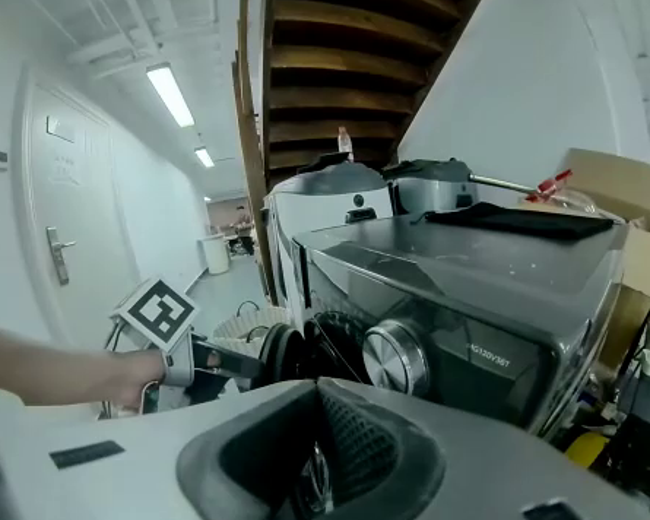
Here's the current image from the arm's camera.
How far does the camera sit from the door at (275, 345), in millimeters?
301mm
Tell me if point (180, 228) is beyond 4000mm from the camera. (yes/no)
No
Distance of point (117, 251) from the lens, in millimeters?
1437mm
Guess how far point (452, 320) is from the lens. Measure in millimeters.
118mm
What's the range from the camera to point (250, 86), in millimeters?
1432mm
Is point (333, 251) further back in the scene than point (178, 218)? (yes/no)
No
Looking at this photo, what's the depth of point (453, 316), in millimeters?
117mm
